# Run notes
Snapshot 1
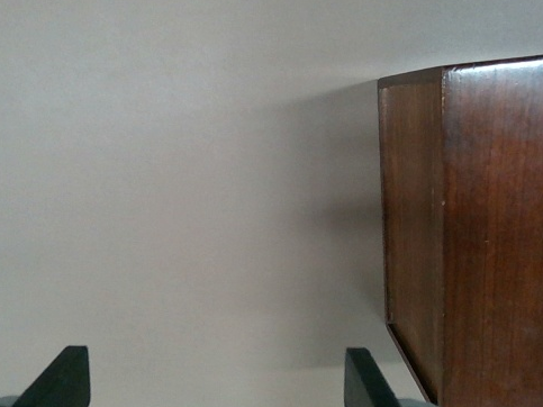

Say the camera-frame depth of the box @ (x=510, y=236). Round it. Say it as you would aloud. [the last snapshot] fifteen inches
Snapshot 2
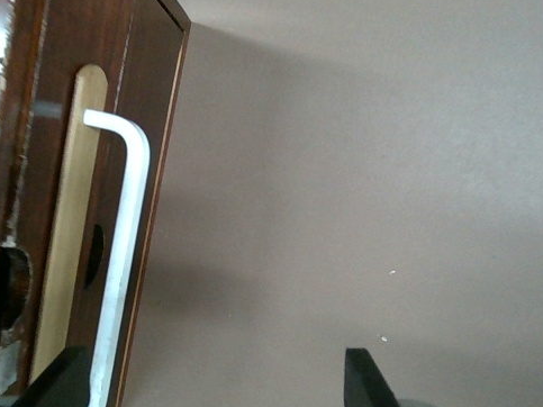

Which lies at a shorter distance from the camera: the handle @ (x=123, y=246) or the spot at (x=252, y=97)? the handle @ (x=123, y=246)
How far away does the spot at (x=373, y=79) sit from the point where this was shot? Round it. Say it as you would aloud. thirteen inches
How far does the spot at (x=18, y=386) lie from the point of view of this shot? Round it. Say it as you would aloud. seven inches
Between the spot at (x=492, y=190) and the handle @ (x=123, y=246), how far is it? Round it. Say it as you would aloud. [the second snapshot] eleven inches
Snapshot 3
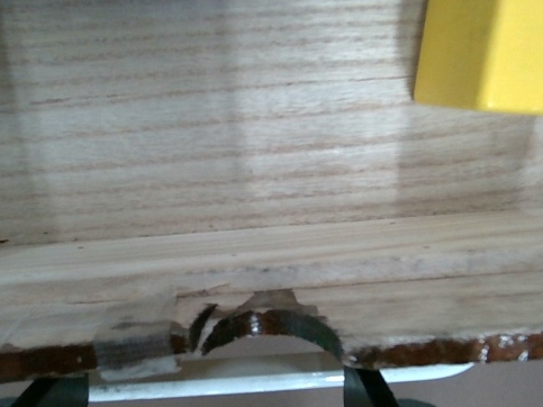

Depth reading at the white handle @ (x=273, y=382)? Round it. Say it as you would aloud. seven inches
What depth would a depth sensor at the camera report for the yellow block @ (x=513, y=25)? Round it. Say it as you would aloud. five inches
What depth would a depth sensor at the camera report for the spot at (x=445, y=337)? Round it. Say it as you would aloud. four inches
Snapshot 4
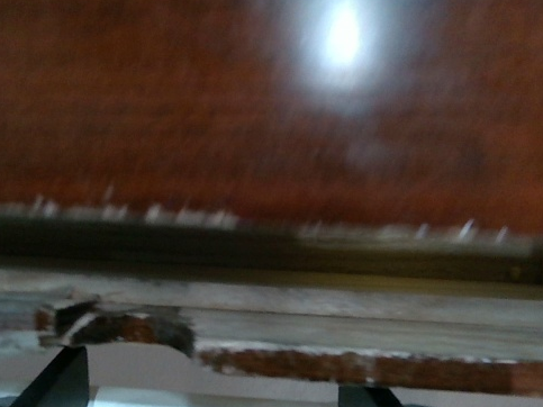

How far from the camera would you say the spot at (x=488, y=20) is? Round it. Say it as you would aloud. four inches
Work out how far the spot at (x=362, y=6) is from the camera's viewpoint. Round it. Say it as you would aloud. four inches
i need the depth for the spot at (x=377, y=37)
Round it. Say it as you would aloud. four inches
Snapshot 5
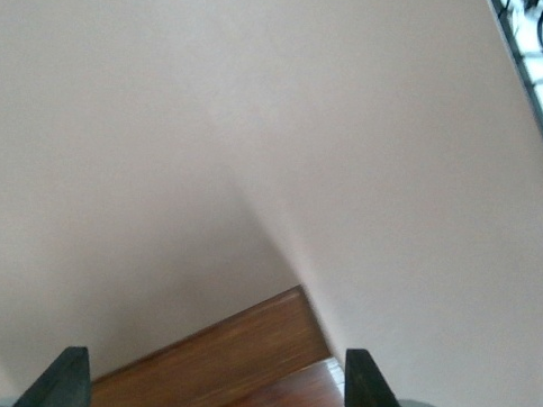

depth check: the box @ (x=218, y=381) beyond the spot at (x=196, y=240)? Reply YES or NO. NO
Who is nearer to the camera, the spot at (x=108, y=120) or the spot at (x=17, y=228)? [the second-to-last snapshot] the spot at (x=108, y=120)
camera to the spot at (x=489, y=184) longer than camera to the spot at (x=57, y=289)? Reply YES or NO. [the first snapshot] NO
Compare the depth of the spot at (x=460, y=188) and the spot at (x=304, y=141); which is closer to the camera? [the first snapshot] the spot at (x=460, y=188)
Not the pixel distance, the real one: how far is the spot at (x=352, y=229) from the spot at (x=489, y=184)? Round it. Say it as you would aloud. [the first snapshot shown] ten inches
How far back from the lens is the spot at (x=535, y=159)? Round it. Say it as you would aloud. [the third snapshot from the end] seven inches
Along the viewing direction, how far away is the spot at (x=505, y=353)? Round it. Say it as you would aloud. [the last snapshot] twenty-three inches
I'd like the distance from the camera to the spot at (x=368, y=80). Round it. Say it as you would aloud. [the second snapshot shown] thirteen inches
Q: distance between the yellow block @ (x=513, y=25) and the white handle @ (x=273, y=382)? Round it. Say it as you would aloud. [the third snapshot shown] six inches
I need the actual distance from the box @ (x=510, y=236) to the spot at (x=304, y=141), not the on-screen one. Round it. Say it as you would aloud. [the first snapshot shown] eleven inches
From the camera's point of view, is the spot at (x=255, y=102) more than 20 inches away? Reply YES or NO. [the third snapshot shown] NO
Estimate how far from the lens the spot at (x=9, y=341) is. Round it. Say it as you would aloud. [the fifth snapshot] twenty-two inches
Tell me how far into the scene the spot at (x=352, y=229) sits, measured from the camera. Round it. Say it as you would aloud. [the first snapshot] twenty-four inches
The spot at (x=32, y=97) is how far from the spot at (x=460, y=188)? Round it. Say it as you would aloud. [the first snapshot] twenty-one inches
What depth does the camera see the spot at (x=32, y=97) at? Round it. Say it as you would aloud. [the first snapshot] twenty-two inches
